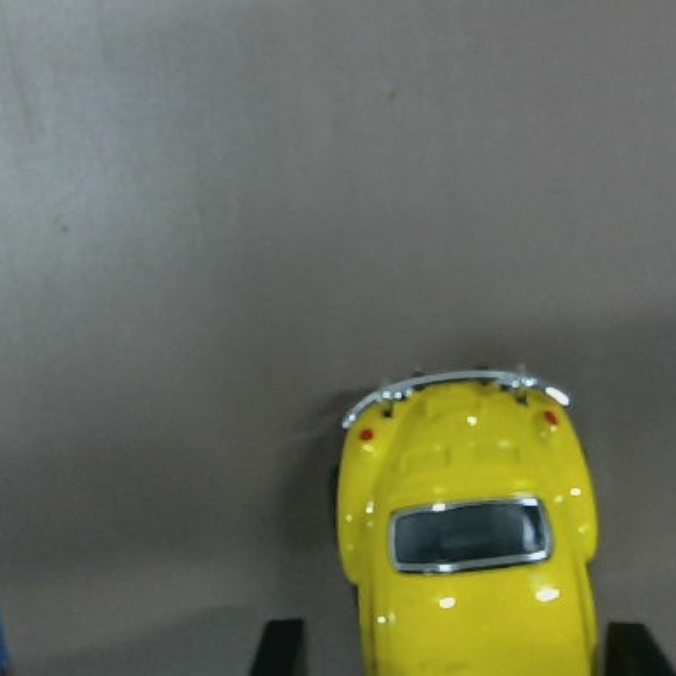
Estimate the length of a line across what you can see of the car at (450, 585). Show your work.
Physical span ≈ 4.1 cm
Edges: (357, 591), (589, 577)
Apparent span = √((589 - 357)² + (591 - 577)²) = 232 px
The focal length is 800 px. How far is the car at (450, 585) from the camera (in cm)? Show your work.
Distance from the camera = focal length × physical span / apparent span = 800 × 4.1 / 232 = 14.1 cm
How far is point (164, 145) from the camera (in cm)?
15.9
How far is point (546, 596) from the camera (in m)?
0.137
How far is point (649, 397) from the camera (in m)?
0.164
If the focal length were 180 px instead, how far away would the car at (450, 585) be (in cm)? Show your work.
Distance from the camera = focal length × physical span / apparent span = 180 × 4.1 / 232 = 3.2 cm
